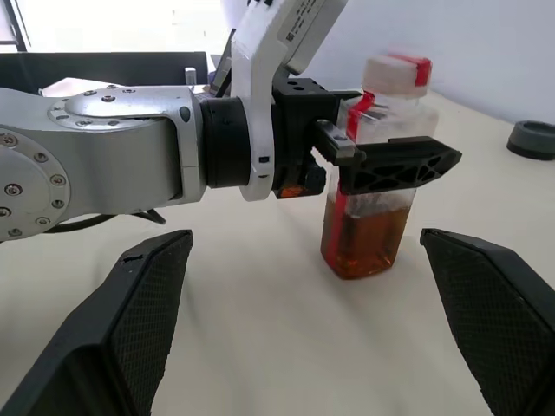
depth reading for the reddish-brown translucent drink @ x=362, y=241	25.7 centimetres
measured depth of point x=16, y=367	20.8 centimetres
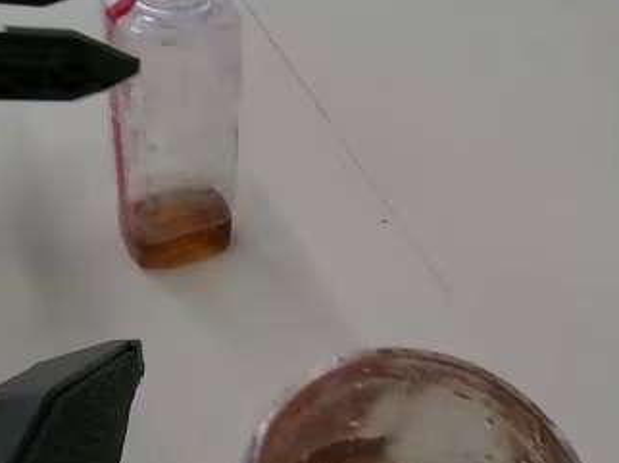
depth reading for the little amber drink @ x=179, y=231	39.3 centimetres
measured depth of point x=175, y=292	38.9 centimetres
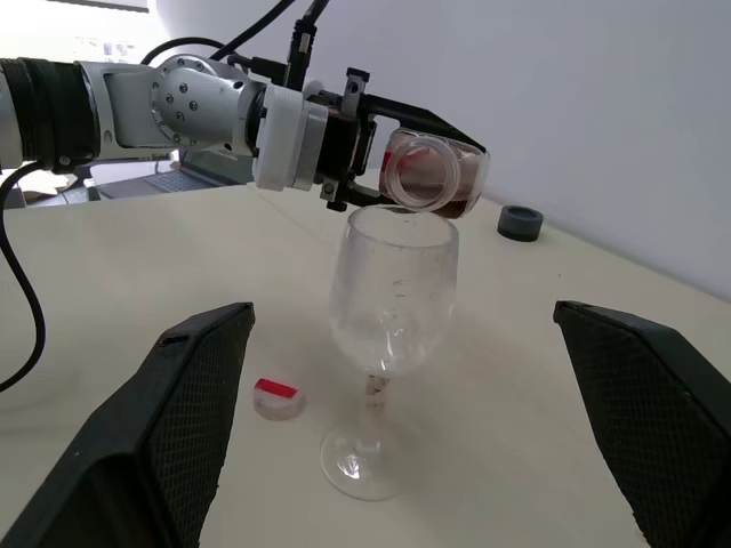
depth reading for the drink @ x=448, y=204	27.0 centimetres
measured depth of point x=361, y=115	27.8 centimetres
